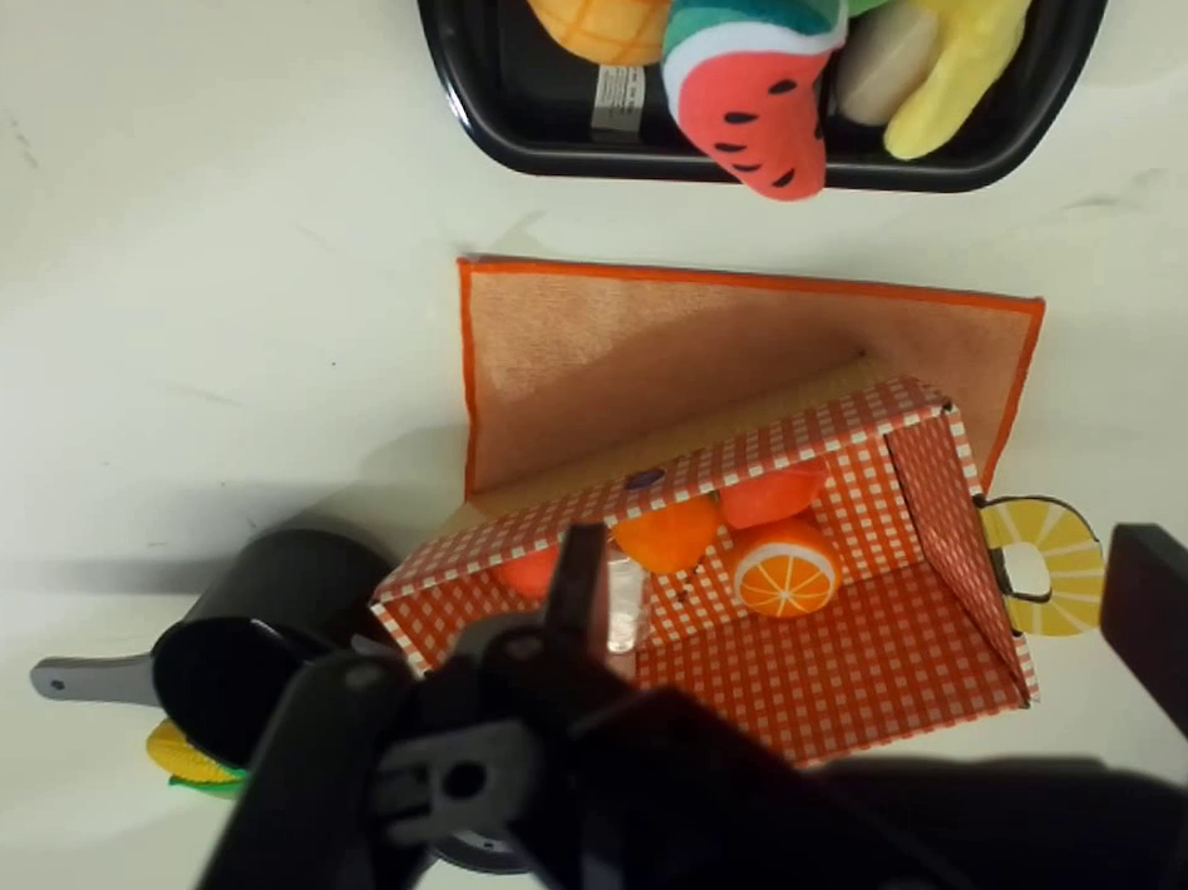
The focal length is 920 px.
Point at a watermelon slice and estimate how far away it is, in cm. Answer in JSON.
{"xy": [753, 39], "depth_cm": 24.6}
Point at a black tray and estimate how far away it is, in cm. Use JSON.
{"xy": [519, 85], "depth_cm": 38.3}
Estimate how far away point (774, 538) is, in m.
0.456
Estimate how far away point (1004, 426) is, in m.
0.469
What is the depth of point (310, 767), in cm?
9.3
